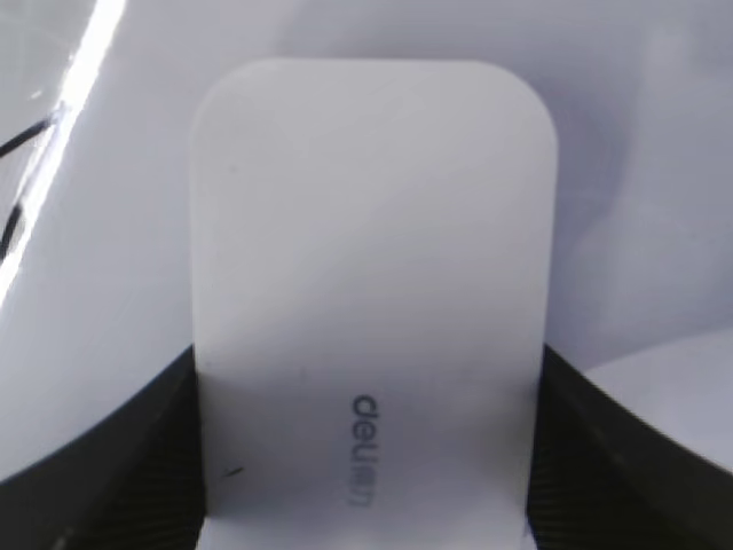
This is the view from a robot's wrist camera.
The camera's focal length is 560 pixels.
the eraser at (372, 288) depth value (centimeters): 10
pixel (276, 287) depth value (centimeters): 10
pixel (540, 426) depth value (centimeters): 10
pixel (518, 182) depth value (centimeters): 9
pixel (76, 94) depth value (centimeters): 14
pixel (63, 114) depth value (centimeters): 14
dist the eraser at (372, 288) to pixel (349, 528) (centimeters): 5
